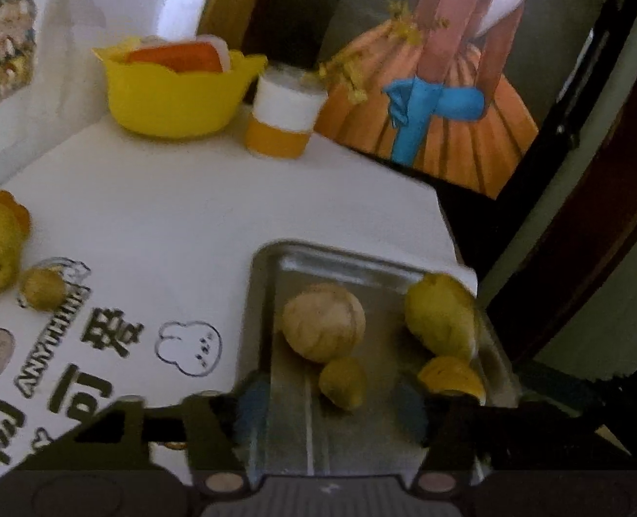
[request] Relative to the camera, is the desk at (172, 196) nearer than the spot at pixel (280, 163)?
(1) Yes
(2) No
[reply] 1
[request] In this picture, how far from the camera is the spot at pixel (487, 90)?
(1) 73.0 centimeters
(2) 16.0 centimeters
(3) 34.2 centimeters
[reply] 1
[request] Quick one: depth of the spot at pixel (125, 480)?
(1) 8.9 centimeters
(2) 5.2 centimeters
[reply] 2
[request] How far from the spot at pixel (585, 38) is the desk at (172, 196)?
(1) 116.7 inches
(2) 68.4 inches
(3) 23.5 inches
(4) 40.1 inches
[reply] 4
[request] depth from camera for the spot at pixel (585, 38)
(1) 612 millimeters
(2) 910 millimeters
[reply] 1
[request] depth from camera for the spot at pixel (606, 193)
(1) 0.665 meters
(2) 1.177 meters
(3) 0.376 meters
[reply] 1
